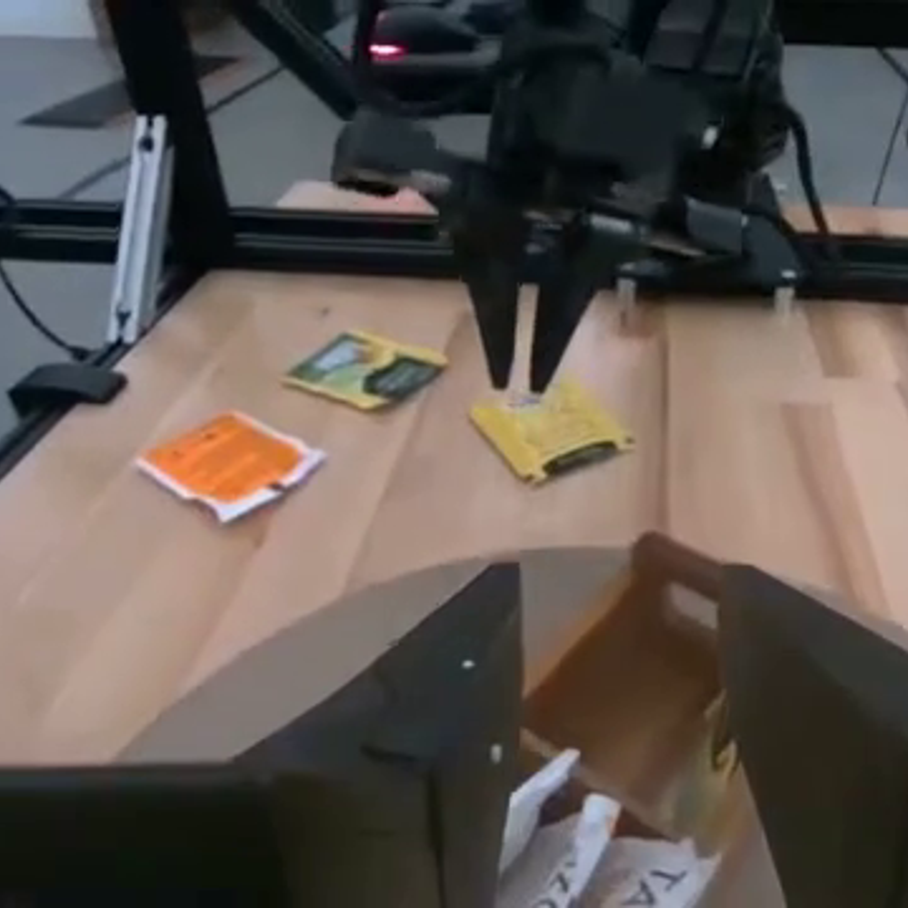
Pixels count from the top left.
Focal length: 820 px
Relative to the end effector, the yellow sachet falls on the left.
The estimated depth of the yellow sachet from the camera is 43 cm.
